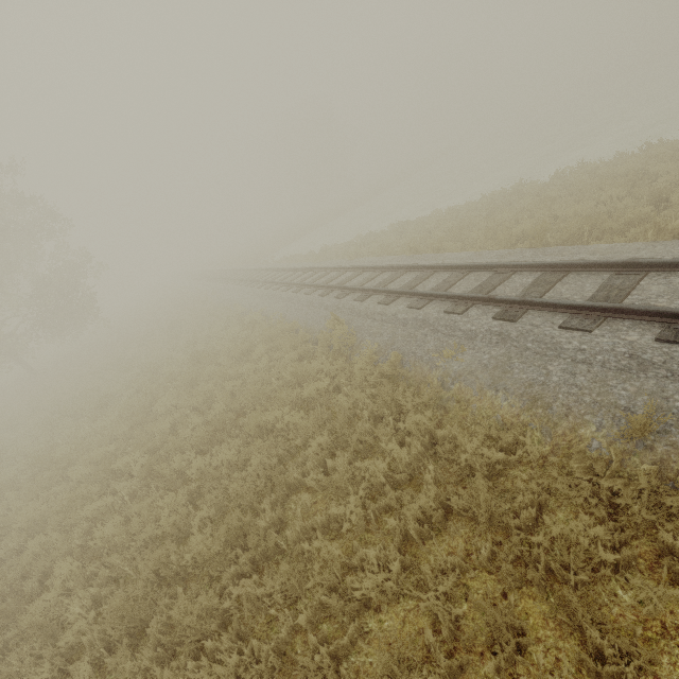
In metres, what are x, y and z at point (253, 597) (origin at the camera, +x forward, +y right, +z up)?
(4.17, -1.06, -3.17)

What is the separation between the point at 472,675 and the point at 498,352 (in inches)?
169

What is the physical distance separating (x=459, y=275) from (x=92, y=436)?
40.3 ft

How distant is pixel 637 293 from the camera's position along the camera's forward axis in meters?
5.56

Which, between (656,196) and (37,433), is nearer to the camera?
(656,196)

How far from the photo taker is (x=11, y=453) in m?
12.0

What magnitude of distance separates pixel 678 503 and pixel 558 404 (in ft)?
5.18

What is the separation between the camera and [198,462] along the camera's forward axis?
671 centimetres

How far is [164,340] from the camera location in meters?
17.5

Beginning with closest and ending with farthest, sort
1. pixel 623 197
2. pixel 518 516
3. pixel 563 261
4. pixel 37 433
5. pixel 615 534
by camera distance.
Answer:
pixel 615 534 < pixel 518 516 < pixel 563 261 < pixel 623 197 < pixel 37 433

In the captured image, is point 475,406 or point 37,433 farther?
point 37,433

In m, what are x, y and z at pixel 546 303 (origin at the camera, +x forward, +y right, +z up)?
(6.00, 3.66, 0.63)

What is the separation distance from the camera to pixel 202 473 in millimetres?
7262

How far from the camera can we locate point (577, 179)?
43.2 ft

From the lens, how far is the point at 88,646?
14.9 feet

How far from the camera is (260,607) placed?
424 centimetres

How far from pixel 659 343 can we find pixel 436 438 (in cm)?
324

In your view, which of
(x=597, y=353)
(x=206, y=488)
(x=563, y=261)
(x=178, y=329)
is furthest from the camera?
(x=178, y=329)

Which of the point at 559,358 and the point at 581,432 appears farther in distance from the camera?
the point at 559,358

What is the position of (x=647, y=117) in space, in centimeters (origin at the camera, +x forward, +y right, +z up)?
(2289, 2078, 1499)

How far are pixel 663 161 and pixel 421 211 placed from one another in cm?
1490

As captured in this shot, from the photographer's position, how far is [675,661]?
8.74 feet
